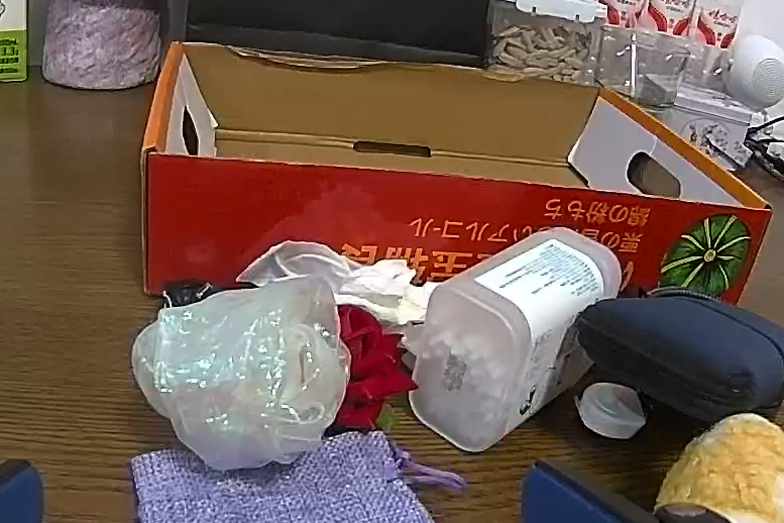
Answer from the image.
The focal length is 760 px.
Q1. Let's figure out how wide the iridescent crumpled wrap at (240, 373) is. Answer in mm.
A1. The estimated width of the iridescent crumpled wrap at (240, 373) is 64 millimetres.

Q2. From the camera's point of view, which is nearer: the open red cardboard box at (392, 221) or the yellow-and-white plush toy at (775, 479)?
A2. In the depth comparison of the open red cardboard box at (392, 221) and the yellow-and-white plush toy at (775, 479), the closer one is the yellow-and-white plush toy.

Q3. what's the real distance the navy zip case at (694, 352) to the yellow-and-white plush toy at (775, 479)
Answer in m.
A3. The direct distance between the navy zip case at (694, 352) and the yellow-and-white plush toy at (775, 479) works out to 0.052 metres.

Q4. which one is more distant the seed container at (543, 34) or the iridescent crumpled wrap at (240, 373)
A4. Comparing how far the seed container at (543, 34) and the iridescent crumpled wrap at (240, 373) are from the camera, the farther is the seed container.

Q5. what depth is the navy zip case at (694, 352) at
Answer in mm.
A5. The navy zip case at (694, 352) is at a depth of 222 millimetres.

